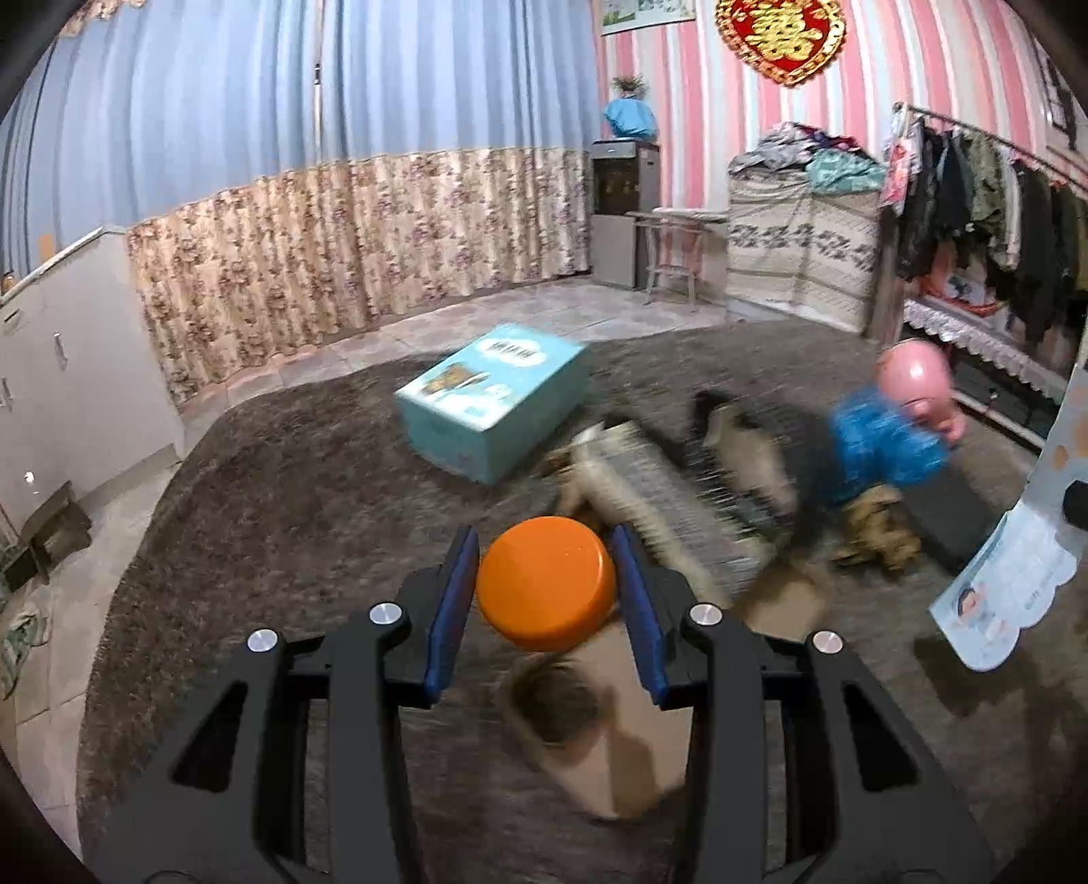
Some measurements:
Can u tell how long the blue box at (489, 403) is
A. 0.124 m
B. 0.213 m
A
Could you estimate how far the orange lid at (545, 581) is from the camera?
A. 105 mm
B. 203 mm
A
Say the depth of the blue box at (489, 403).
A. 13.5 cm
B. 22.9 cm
B
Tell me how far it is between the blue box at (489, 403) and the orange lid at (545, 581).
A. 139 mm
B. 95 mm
A
